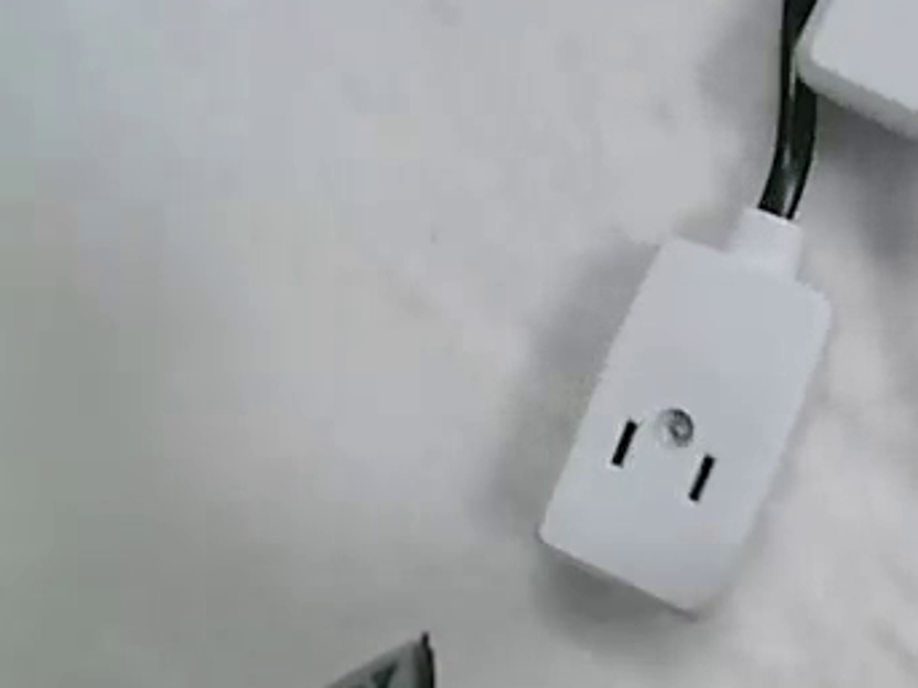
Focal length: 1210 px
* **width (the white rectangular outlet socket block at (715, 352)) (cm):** 2.7
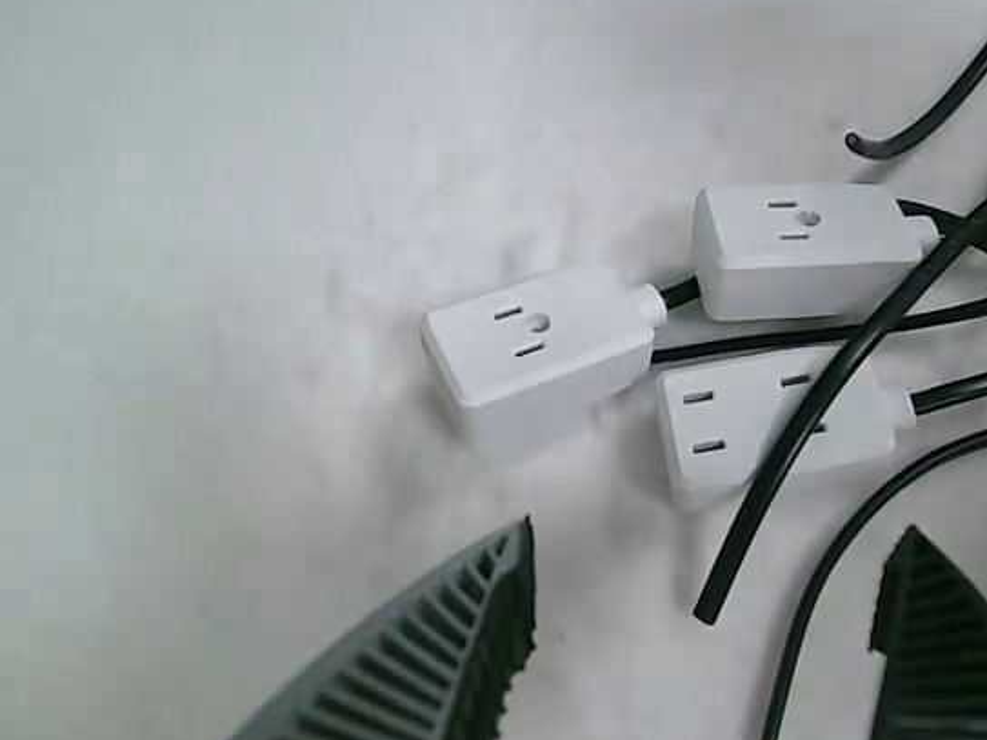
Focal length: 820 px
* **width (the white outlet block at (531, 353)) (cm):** 4.5
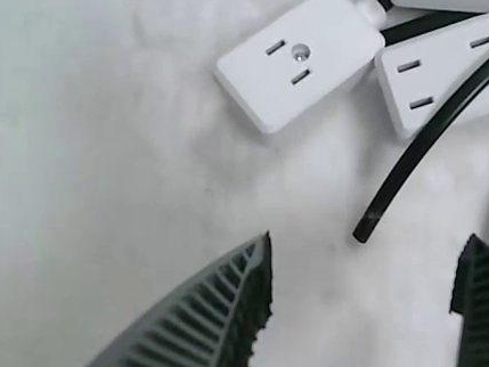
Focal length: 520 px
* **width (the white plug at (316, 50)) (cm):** 2.5
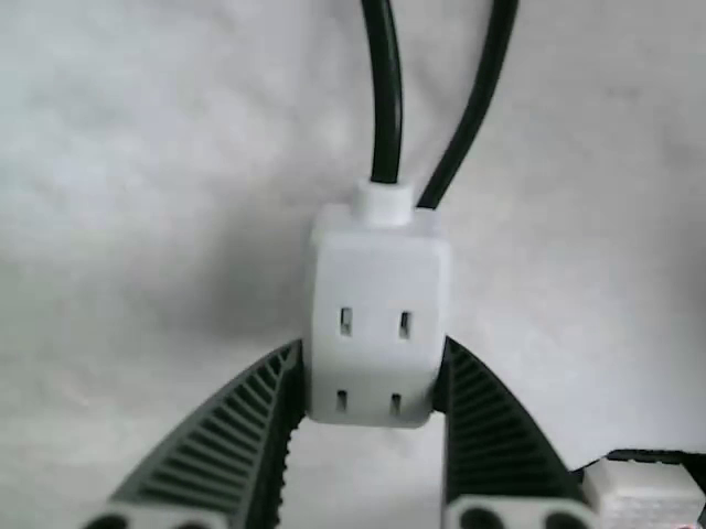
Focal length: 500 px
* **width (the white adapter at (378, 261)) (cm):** 2.8
